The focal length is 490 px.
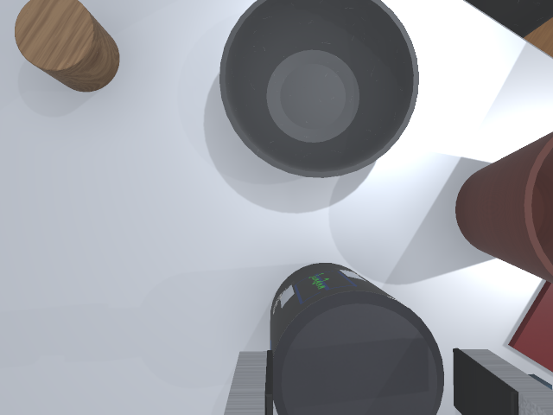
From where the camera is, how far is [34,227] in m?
0.303

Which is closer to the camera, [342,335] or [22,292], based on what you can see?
[342,335]

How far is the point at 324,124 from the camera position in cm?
30.2

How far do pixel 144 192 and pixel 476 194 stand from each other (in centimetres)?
19.4

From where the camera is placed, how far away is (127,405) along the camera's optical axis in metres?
0.302

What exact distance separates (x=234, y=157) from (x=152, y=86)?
0.222ft

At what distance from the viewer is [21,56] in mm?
305

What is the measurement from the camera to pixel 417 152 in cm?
30.7

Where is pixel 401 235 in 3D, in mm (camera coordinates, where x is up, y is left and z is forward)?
(-17, -78, 306)

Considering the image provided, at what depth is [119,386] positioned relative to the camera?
30.2cm

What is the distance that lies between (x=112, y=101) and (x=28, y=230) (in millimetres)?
95

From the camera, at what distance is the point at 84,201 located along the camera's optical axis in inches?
11.95

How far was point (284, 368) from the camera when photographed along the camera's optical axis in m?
0.182

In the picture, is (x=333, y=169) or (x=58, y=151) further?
(x=58, y=151)

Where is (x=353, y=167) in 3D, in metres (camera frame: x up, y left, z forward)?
(0.021, -0.041, 0.261)

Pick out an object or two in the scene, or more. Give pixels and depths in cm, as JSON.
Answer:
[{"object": "cup", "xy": [508, 211], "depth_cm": 21.7}, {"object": "can", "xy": [350, 348], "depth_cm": 18.2}, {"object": "cylinder", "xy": [66, 43], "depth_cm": 25.9}, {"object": "bowl", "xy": [319, 83], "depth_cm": 30.2}]

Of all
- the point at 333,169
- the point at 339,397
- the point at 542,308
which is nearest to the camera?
the point at 339,397

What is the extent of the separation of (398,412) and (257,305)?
0.135m
